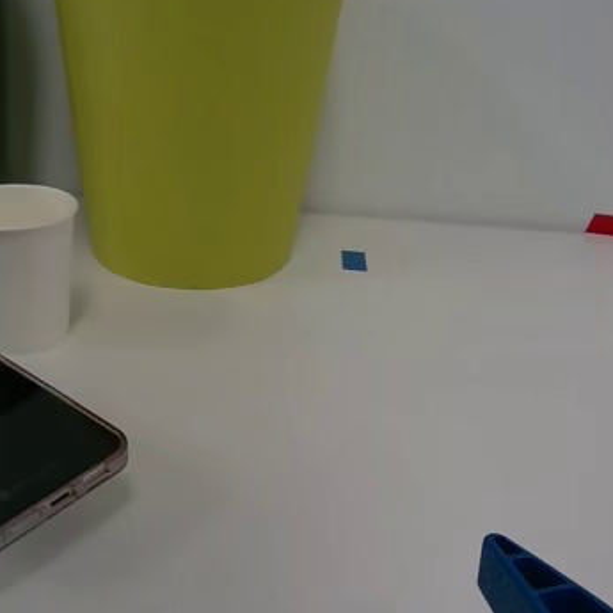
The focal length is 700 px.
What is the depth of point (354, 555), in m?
0.291
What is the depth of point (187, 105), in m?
0.418
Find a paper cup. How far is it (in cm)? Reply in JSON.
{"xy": [16, 258], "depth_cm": 36.8}
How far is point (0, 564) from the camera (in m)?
0.277
